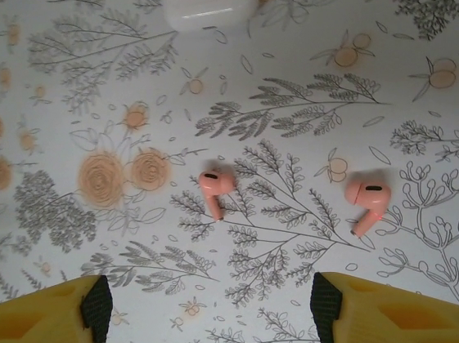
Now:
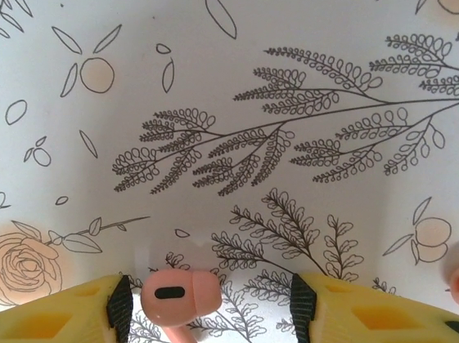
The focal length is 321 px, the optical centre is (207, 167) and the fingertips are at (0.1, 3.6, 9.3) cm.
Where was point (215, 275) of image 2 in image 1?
[233, 178]
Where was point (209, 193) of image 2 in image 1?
[235, 139]
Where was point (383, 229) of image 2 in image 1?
[314, 162]
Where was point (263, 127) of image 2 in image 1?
[260, 111]
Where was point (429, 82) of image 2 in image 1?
[333, 94]
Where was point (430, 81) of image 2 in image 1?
[333, 93]
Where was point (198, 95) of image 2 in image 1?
[234, 96]
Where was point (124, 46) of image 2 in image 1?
[207, 76]
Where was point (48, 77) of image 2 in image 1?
[176, 86]
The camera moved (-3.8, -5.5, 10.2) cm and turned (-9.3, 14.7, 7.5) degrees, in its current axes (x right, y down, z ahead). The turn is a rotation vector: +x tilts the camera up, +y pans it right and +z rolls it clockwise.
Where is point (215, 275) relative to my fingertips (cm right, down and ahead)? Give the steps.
Same point in image 1: (233, 178)
Lens distortion: small
Corrected for the turn = (233, 178) rotated by (9.3, -14.7, -7.5) degrees = (148, 127)
Shift in y = 127 - 275 = -148 px
Pixels from centre = 127 - 167 = -40 px
Depth = (focal length * move down - pixels from centre * move ahead) / shift = (321 * (-5.5) - (-40) * 10.2) / (-148) = (-1765.5 - (-408)) / (-148) = -1357.5 / (-148) = 9.2 cm
Right of the camera = (x - centre x) * depth / focal length = (215 - 207) * 9.2 / 321 = 0.2 cm
Down from the camera = (y - centre y) * depth / focal length = (275 - 167) * 9.2 / 321 = 3.1 cm
Offset = (right, down, depth) - fingertips = (0.2, 3.1, 9.2) - (0.1, 3.6, 9.3) = (0.1, -0.5, -0.1) cm
Between the fingers? yes
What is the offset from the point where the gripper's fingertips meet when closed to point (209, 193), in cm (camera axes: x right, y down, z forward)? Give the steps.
Same point in image 1: (235, 139)
Lens distortion: small
Corrected for the turn = (235, 139) rotated by (9.3, -14.7, -7.5) degrees = (144, 86)
Shift in y = 86 - 193 = -107 px
Pixels from centre = 86 - 167 = -81 px
Depth = (focal length * move down - pixels from centre * move ahead) / shift = (321 * (-5.5) - (-81) * 10.2) / (-107) = (-1765.5 - (-826.2)) / (-107) = -939.3 / (-107) = 8.8 cm
Right of the camera = (x - centre x) * depth / focal length = (209 - 207) * 8.8 / 321 = 0.1 cm
Down from the camera = (y - centre y) * depth / focal length = (193 - 167) * 8.8 / 321 = 0.7 cm
Offset = (right, down, depth) - fingertips = (0.1, 0.7, 8.8) - (0.1, 3.6, 9.3) = (0.0, -2.9, -0.5) cm
Between the fingers? no
